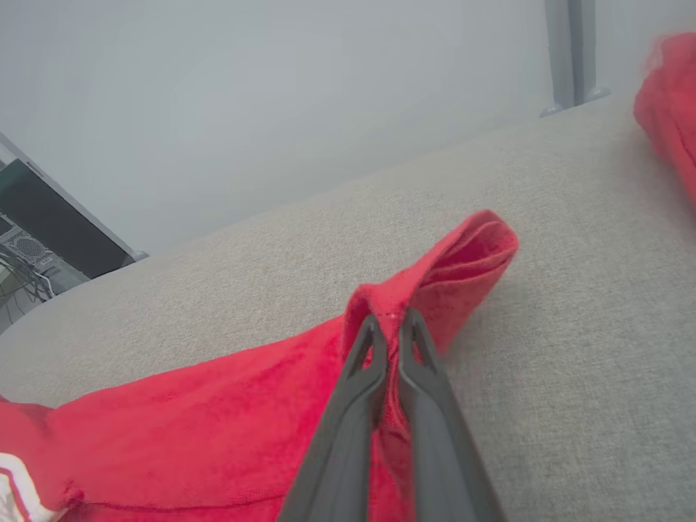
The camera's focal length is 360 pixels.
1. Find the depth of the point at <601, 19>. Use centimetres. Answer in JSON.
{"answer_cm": 50.1}
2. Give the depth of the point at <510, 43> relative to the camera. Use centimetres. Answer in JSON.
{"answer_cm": 54.3}
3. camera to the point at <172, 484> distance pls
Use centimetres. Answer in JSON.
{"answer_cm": 19.0}
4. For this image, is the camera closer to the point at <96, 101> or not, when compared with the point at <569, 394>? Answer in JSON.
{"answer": false}
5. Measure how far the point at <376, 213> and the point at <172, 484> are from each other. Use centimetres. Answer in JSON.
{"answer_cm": 24.3}
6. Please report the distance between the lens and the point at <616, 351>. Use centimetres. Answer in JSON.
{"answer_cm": 14.2}
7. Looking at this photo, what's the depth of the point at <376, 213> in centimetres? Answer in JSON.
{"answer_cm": 32.6}
